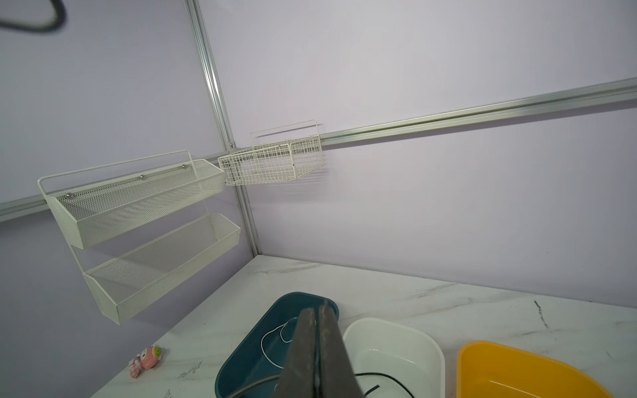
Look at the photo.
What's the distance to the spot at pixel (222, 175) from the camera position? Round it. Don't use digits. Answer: sixty-four centimetres
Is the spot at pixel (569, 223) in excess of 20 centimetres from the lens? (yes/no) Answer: yes
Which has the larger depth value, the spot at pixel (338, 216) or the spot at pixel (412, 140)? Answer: the spot at pixel (338, 216)
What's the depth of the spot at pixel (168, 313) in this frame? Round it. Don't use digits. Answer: sixty-six centimetres
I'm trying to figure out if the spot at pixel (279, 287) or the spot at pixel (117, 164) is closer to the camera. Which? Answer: the spot at pixel (117, 164)
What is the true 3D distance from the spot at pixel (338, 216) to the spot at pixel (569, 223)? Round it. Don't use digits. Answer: fifty-one centimetres
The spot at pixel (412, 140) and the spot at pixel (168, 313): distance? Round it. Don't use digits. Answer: eighty-two centimetres
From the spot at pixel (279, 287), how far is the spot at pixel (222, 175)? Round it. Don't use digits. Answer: thirty-six centimetres
